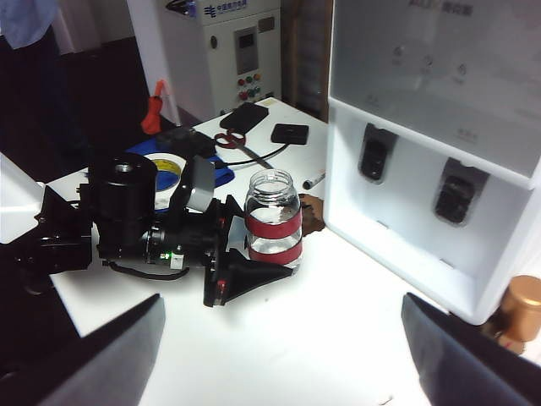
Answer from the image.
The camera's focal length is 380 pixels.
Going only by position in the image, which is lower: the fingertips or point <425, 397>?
Point <425, 397>.
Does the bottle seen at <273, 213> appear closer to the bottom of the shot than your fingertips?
No.
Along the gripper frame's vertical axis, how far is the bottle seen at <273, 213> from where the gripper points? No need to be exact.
Down: 5 in.
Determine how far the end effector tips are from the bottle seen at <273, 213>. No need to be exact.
12 in.
